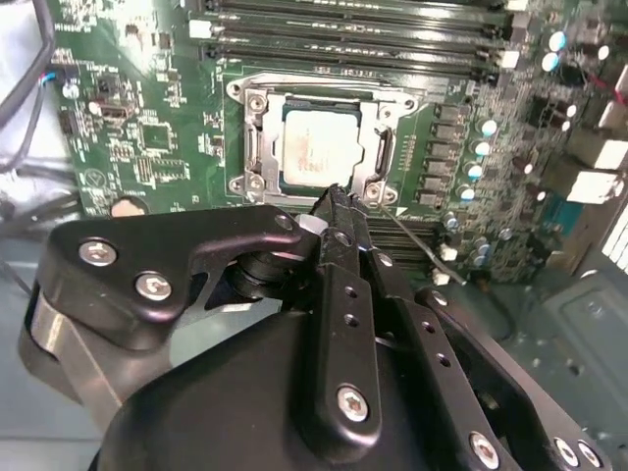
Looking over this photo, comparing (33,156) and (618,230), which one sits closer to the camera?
(618,230)

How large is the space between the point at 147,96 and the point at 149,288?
6.80 inches

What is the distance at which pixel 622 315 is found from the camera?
7.55 inches

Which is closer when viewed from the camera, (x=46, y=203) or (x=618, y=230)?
(x=618, y=230)

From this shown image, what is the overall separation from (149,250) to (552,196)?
0.810ft

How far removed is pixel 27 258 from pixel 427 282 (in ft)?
0.890

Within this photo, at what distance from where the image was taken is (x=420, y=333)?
88 millimetres

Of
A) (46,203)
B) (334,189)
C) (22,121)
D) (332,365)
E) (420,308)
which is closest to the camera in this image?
(332,365)

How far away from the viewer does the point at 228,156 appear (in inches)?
8.90

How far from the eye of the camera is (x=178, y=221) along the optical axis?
8.8 cm

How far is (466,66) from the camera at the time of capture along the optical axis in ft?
0.653

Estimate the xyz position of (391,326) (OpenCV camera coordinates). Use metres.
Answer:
(0.020, 0.023, 0.097)

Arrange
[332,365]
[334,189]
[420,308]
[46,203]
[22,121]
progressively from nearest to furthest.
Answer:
1. [332,365]
2. [420,308]
3. [334,189]
4. [22,121]
5. [46,203]

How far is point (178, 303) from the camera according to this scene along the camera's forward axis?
2.72 inches

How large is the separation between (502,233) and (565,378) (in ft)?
0.307

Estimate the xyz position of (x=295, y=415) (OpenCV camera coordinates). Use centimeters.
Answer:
(-0.3, 3.0, 6.4)

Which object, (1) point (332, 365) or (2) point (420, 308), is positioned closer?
(1) point (332, 365)

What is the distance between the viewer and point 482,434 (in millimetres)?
67

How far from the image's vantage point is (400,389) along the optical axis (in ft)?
0.261

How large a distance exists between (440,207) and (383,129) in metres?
0.065

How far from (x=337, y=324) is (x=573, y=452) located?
0.177 feet

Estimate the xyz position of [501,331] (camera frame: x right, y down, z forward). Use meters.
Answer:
(0.115, 0.059, 0.235)

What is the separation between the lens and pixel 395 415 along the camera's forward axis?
0.237ft
